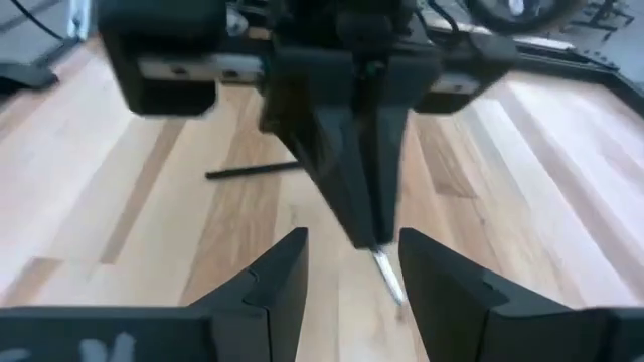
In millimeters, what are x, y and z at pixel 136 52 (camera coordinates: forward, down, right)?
(128, -51, -74)

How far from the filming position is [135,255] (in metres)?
0.19

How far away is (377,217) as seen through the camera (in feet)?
0.44

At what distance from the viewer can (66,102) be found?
10.95 inches

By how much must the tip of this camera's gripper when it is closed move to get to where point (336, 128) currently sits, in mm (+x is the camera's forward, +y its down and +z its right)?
(25, -41, -5)

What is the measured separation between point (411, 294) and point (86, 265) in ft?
0.60

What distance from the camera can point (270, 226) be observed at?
0.22 metres

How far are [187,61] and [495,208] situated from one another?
25.5cm

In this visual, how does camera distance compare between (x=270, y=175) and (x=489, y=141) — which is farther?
(x=489, y=141)

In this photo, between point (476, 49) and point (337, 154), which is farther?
point (476, 49)

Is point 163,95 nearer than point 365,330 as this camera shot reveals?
Yes

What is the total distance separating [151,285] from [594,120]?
0.53 meters

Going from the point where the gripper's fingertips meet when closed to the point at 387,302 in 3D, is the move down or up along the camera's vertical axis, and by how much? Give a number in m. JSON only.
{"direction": "down", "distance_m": 0.055}

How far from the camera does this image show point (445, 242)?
0.24m

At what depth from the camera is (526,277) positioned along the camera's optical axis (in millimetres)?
229

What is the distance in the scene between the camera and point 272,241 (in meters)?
0.22

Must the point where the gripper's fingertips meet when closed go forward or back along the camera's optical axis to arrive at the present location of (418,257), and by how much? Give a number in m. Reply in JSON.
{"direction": "back", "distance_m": 0.021}

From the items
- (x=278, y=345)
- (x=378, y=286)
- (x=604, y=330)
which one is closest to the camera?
(x=604, y=330)

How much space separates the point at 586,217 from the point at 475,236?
0.12m

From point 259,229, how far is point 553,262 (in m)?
0.22

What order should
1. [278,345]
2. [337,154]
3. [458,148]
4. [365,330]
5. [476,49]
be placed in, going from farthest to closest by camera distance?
[458,148] > [365,330] > [476,49] > [337,154] > [278,345]

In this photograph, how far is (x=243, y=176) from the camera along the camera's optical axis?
0.826 feet

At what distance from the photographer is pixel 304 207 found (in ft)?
0.79

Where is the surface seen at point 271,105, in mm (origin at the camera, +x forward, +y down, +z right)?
(142, -34, -23)

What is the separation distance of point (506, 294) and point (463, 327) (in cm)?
1.1

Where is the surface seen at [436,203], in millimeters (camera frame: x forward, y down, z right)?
(266, 17, 92)

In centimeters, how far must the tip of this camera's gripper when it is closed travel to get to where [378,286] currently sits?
11.0
